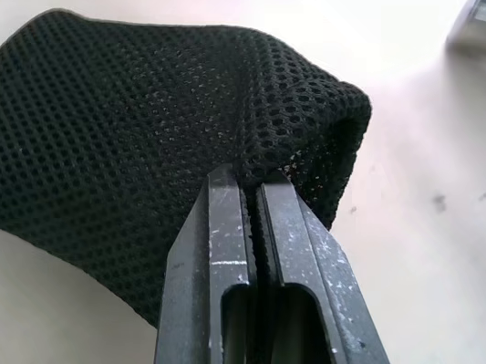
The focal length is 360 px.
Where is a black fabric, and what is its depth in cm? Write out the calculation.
Pixel: (81, 140)
Endpoints: (80, 266), (208, 27)
Size in the image = sqrt((208 - 80)^2 + (266 - 27)^2) = 271 px
True size: about 8.8 cm
Distance = focal length * true size / size in the image = 360 * 8.8 / 271 = 11.7 cm
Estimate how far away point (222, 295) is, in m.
0.054
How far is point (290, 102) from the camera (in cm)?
8.7
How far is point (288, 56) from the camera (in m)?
0.103
